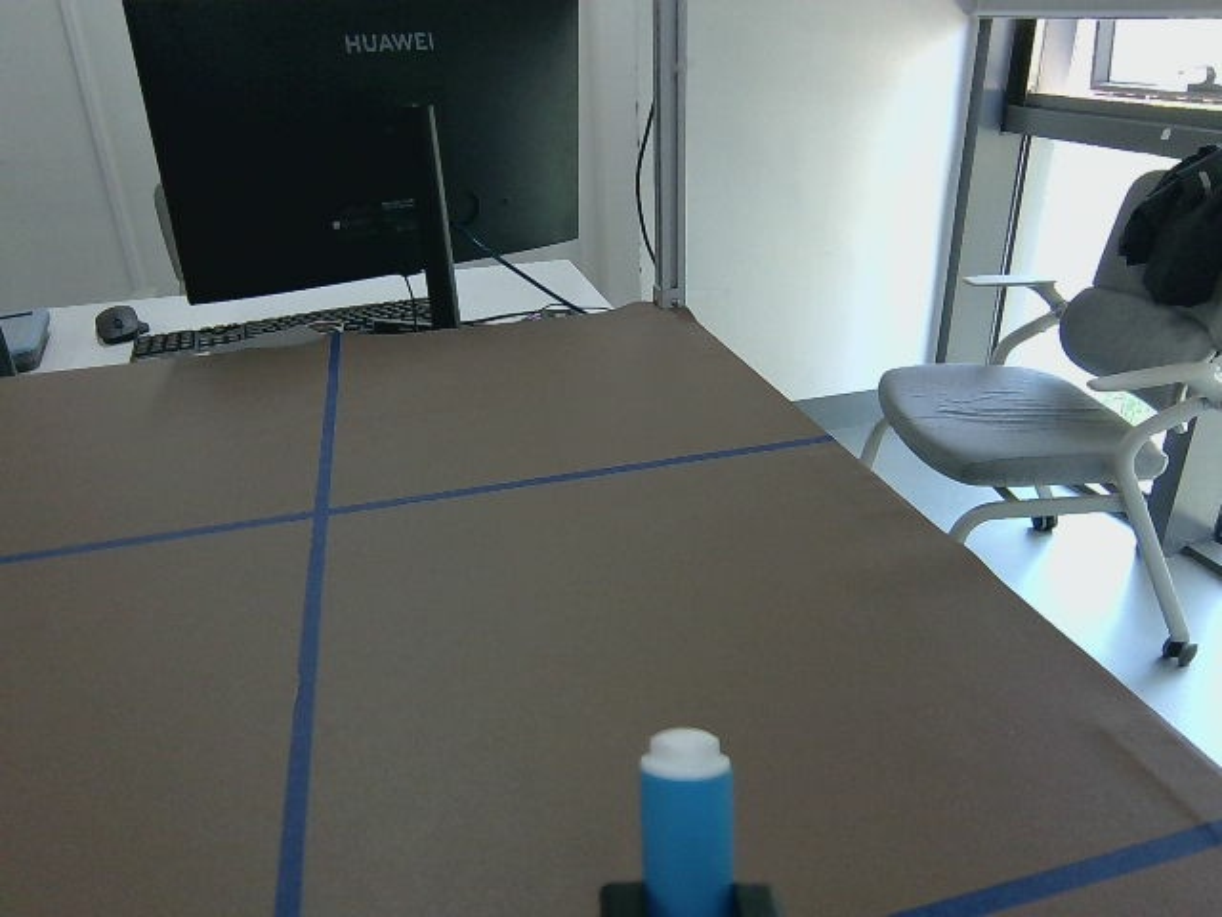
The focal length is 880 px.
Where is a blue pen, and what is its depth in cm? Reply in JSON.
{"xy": [686, 812], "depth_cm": 15.0}
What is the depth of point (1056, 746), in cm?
41.5
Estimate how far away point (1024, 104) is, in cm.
256.2
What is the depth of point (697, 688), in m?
0.458
